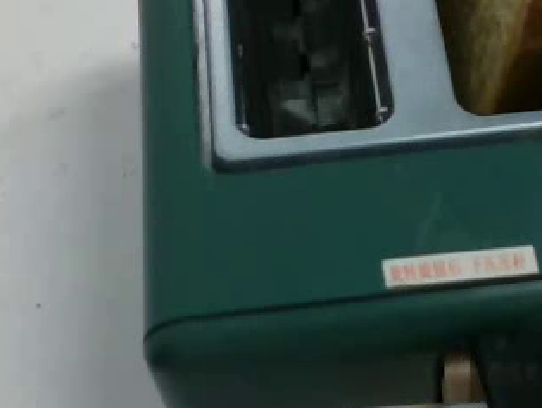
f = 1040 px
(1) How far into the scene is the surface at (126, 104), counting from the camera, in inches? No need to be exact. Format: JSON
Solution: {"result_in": 18}
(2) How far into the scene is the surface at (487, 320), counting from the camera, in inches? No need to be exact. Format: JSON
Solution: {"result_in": 8}
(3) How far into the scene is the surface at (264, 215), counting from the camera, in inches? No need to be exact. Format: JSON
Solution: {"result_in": 8}
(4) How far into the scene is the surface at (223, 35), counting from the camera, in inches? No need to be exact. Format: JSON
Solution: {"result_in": 10}
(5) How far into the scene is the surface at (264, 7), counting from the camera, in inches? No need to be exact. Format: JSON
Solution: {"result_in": 14}
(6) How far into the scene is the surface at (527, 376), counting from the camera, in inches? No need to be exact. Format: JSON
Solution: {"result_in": 7}
